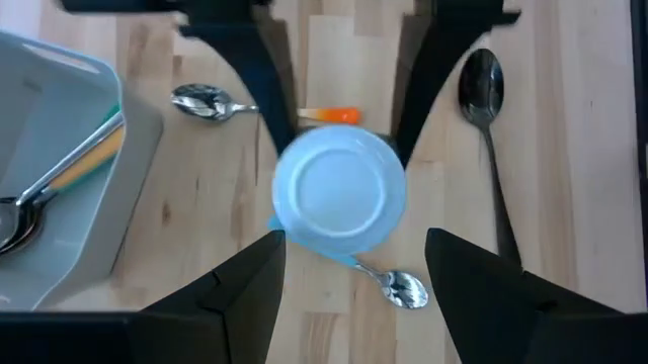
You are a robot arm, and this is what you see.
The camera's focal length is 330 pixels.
**When swapping the black spoon seen at (484,101) and the round white lid seen at (339,194), which object travels toward the left of the frame: the black spoon seen at (484,101) or the round white lid seen at (339,194)?**
The black spoon.

**Comparing closeness to the camera, which of these claims is accurate: the round white lid seen at (339,194) is nearer or the black spoon seen at (484,101) is nearer?**
The round white lid is nearer.

**Turning the picture a quarter turn clockwise, is the black spoon seen at (484,101) then above or below the round white lid seen at (339,194)?**
Below.

**Suppose the image is mirrored top-to-bottom; is the black spoon seen at (484,101) then positioned higher in it than the round white lid seen at (339,194)?**
No.

